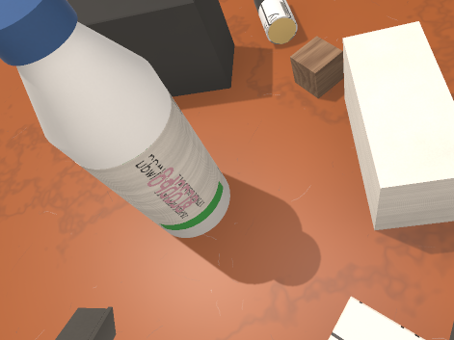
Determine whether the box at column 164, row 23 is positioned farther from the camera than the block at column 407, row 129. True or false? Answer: True
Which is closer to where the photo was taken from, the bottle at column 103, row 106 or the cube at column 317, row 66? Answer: The bottle
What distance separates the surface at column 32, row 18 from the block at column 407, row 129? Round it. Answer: Approximately 15 centimetres
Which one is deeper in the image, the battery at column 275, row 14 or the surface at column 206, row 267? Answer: The battery at column 275, row 14
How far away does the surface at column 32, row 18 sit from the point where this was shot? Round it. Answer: Approximately 11 centimetres
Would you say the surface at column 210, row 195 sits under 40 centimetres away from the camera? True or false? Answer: True
